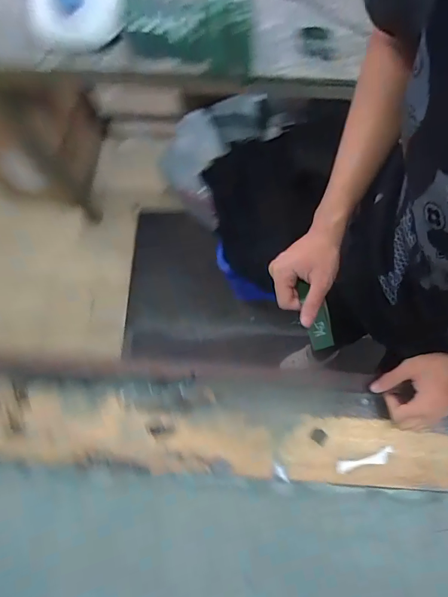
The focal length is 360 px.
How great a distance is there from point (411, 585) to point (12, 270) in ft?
8.238

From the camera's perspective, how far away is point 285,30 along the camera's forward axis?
3.920 ft

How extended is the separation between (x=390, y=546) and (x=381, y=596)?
75 millimetres

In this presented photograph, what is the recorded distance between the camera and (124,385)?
1.921ft

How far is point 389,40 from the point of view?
39.6 cm

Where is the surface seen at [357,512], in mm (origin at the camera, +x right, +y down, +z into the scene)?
(197, 319, 444)

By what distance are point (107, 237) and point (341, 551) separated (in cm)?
207.4

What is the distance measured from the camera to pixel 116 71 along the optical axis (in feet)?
4.146

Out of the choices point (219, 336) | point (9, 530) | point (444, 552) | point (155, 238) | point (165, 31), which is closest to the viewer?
point (444, 552)

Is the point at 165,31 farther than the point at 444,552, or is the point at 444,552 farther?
the point at 165,31

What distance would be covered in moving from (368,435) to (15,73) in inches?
52.23

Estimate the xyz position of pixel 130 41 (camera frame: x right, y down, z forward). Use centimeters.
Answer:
(-20.6, -61.1, 123.5)

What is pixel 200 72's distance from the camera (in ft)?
3.929

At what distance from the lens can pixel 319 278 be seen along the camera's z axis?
17.67 inches

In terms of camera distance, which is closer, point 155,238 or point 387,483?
point 387,483

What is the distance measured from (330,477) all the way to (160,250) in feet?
5.010

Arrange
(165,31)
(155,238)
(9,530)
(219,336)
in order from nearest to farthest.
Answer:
(9,530) → (165,31) → (219,336) → (155,238)

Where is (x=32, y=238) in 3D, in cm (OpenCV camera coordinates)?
(-98.2, -23.2, 237.1)

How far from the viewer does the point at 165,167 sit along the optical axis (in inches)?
70.30

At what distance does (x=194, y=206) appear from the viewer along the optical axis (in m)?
1.818

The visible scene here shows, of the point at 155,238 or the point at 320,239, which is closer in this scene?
the point at 320,239

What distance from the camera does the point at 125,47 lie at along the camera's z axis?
1.239 meters

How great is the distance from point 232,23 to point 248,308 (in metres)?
0.910
